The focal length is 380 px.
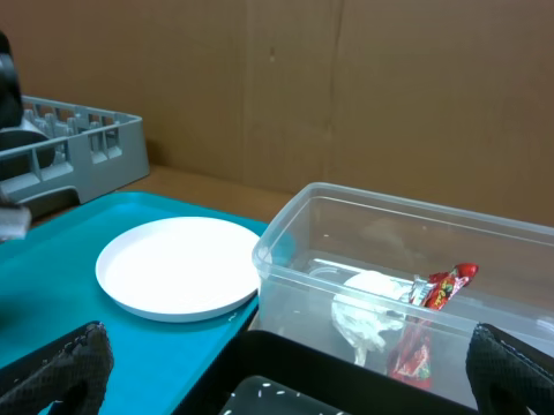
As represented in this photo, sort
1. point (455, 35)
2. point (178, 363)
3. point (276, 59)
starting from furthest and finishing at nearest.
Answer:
point (276, 59) > point (455, 35) > point (178, 363)

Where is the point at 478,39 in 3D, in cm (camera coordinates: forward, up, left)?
(47.5, 21.8, -26.2)

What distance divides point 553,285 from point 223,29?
22.26 inches

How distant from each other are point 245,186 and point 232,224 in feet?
0.671

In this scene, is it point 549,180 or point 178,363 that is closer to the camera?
point 178,363

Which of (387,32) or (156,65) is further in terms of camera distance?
(156,65)

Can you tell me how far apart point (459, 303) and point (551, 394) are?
0.380m

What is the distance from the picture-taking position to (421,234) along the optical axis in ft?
1.317

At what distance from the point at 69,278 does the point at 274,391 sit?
25.7 cm

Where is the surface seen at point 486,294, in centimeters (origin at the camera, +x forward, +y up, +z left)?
(40.7, -9.7, -23.3)

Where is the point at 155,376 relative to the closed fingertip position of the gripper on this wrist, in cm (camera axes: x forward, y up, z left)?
(20.8, -10.1, 10.0)

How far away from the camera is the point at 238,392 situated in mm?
291

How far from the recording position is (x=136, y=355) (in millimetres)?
320

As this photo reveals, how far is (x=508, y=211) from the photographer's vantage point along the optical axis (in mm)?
544

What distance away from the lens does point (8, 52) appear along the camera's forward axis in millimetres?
242

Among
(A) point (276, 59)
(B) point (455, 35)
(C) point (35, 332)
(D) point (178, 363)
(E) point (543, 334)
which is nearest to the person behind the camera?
(D) point (178, 363)

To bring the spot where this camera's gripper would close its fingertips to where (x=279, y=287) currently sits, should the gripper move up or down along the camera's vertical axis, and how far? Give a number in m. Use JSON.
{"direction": "down", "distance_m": 0.029}

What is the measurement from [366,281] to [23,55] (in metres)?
0.831

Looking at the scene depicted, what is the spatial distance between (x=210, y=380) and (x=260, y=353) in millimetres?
46

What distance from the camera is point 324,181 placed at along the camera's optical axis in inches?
25.08

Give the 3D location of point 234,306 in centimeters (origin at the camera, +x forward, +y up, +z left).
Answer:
(36.4, -9.5, 4.0)

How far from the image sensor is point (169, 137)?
72.2 centimetres

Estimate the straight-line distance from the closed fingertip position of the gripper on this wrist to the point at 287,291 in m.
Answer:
0.202

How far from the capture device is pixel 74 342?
0.268 feet

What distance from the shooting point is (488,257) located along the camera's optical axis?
38.8 centimetres

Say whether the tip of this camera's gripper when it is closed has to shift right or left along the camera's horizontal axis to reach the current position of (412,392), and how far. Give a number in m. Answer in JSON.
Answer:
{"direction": "right", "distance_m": 0.089}
